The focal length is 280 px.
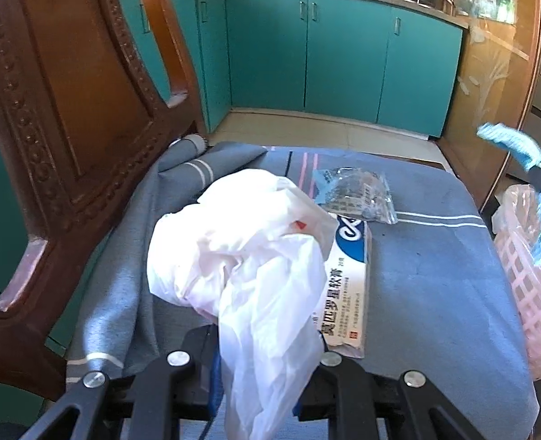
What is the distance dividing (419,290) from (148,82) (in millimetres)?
340

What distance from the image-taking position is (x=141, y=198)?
0.217 meters

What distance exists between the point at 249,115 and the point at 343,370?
5.364 feet

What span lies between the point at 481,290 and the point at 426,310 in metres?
0.078

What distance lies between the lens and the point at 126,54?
210 millimetres

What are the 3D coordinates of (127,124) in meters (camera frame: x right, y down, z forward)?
(-0.132, -0.093, 0.226)

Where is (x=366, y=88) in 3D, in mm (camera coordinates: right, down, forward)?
(536, -725, 1344)

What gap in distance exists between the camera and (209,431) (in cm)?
13.7

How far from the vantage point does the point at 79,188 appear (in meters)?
0.170

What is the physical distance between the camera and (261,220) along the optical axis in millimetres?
95

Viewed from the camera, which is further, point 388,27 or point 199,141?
point 388,27

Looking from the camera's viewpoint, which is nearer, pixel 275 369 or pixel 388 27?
pixel 275 369

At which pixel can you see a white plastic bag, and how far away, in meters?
(246, 263), 0.090 meters

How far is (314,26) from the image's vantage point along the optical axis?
115.8 cm

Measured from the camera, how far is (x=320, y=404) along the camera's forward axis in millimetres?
63

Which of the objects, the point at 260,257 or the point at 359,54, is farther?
the point at 359,54

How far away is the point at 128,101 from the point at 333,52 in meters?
1.360

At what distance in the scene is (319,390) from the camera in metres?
0.068
